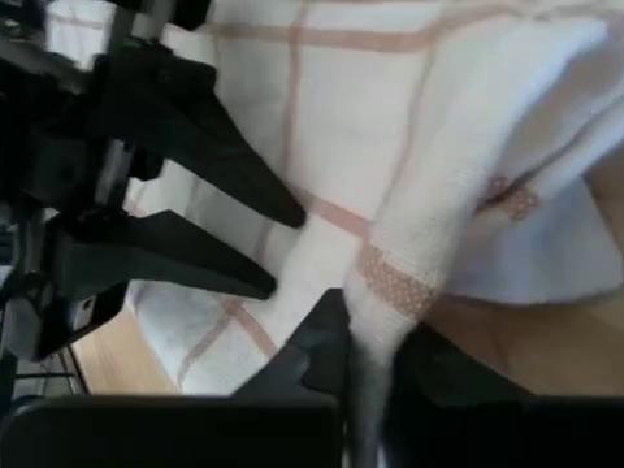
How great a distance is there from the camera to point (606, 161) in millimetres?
88

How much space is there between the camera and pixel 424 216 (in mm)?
90

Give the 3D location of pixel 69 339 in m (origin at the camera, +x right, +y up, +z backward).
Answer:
(-0.112, -0.049, -0.195)

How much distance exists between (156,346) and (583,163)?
192 mm

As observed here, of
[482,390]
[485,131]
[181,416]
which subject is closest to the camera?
[181,416]

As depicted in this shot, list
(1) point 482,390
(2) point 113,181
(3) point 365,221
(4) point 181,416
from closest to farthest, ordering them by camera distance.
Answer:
(4) point 181,416 < (1) point 482,390 < (3) point 365,221 < (2) point 113,181

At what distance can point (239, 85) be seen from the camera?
0.187m

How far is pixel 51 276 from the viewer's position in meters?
0.169

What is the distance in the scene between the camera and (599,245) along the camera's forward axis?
0.289 ft

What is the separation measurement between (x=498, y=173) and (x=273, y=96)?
4.13 inches

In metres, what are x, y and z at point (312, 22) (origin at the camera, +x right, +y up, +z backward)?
(0.000, 0.075, -0.151)

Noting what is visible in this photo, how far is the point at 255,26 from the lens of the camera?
17.6 centimetres

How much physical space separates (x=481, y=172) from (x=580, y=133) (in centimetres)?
2.5

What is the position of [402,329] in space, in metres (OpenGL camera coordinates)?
(0.017, -0.018, -0.079)

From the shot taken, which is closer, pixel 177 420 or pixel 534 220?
pixel 177 420

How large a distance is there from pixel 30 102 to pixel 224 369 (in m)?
0.121

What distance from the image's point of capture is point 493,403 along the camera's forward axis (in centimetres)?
4.5

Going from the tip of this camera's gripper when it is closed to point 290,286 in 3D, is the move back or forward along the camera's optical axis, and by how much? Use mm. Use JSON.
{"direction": "forward", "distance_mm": 50}

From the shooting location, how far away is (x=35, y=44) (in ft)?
0.524

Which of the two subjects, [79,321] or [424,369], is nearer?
[424,369]

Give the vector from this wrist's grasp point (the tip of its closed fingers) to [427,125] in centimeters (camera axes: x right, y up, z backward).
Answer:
(1.9, 4.8, -0.6)

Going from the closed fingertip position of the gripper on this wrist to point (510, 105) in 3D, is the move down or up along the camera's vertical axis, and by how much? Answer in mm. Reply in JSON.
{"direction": "up", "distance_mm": 44}

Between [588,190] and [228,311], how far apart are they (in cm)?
14.2

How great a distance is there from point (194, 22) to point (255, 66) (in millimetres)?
37

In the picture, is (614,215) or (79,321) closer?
(614,215)

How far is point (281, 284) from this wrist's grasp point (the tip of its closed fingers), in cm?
6.0

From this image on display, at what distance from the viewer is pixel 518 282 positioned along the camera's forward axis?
0.322 ft
